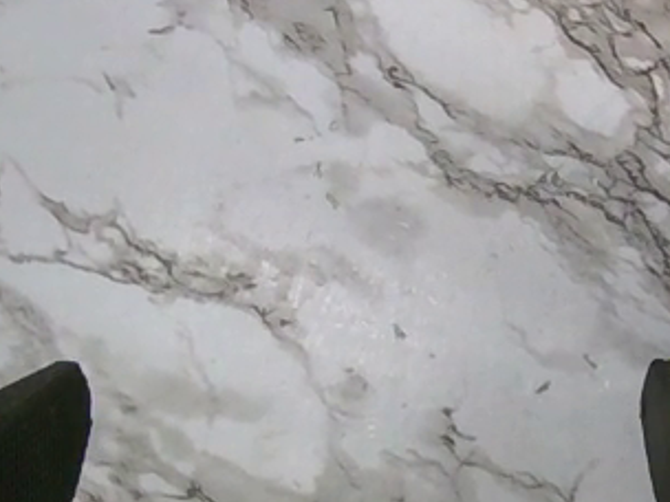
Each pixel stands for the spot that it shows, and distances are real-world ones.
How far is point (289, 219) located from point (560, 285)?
0.102 metres

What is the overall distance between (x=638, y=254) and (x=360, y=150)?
0.110 m

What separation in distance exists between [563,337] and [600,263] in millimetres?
32

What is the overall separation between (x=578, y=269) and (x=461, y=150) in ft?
0.203

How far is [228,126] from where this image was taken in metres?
0.359

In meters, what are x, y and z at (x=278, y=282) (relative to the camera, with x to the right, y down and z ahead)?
(-0.019, 0.012, 0.347)

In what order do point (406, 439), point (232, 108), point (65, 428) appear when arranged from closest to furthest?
1. point (65, 428)
2. point (406, 439)
3. point (232, 108)

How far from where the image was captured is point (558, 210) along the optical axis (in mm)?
352

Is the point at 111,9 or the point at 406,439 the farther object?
the point at 111,9

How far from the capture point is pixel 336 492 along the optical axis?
33.3 centimetres

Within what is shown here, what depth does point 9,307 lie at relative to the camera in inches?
13.64

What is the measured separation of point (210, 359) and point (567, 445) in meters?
0.131

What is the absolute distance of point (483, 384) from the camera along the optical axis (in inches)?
13.38

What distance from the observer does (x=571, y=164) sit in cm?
35.5

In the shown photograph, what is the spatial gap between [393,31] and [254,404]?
0.149 metres

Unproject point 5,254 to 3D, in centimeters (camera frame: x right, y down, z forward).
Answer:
(-11.6, 0.1, 35.0)

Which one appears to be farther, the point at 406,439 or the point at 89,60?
the point at 89,60

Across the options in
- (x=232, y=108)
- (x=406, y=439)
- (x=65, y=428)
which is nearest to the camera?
(x=65, y=428)

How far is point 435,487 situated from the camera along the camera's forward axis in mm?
333

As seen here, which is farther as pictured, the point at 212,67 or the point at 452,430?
the point at 212,67

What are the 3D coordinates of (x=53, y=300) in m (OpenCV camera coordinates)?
(-0.099, 0.018, 0.347)

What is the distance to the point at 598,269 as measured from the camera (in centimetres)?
34.7

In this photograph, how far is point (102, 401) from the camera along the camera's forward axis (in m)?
0.340
